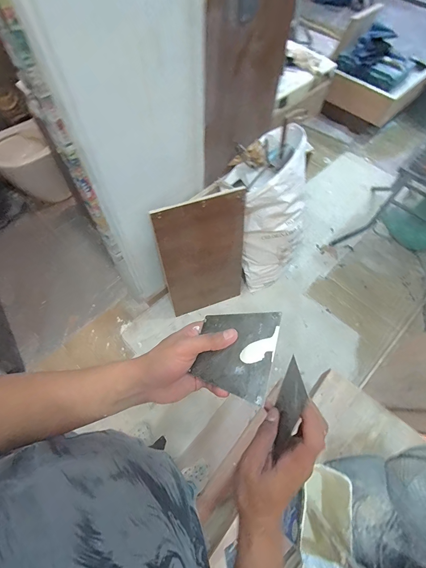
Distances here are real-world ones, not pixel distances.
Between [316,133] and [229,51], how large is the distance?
1.572 metres

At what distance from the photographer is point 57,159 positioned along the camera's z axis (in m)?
1.678

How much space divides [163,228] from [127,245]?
179 millimetres

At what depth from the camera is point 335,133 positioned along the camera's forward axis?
2.276 meters

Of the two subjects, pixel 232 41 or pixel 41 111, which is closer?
pixel 41 111

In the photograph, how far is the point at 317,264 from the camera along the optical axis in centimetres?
178.6

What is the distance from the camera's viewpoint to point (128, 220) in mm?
1137

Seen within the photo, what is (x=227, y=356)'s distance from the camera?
1.113 ft

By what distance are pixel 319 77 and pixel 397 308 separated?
1277 mm

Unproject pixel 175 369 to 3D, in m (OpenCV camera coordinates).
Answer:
(-0.045, 0.102, 0.337)

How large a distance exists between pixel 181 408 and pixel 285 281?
935 mm

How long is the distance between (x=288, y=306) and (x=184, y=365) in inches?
54.72

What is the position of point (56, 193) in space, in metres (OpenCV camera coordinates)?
(-1.022, -0.587, 1.879)

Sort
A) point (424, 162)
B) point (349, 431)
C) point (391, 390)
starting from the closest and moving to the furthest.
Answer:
point (349, 431) < point (391, 390) < point (424, 162)

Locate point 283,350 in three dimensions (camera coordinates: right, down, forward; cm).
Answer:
(37.8, 35.7, 151.3)

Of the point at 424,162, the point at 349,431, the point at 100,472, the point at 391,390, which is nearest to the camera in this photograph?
the point at 100,472

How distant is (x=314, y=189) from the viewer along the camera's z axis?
81.21 inches

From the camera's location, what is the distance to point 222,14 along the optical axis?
81.5 centimetres

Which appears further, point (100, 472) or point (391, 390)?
point (391, 390)

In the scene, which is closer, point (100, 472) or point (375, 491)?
point (100, 472)

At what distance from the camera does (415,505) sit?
0.735m

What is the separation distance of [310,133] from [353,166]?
446mm

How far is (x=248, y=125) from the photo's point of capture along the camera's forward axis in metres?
1.195
